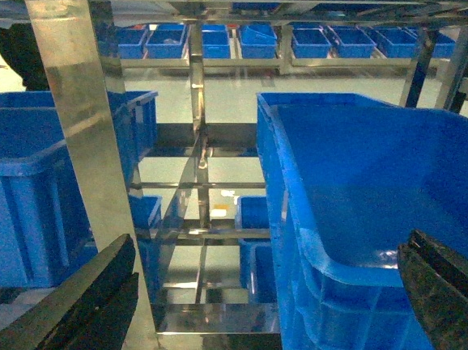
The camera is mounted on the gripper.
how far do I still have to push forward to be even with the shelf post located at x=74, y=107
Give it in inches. Around 5.5 in
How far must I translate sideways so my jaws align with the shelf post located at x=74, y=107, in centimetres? Left 12.1 cm
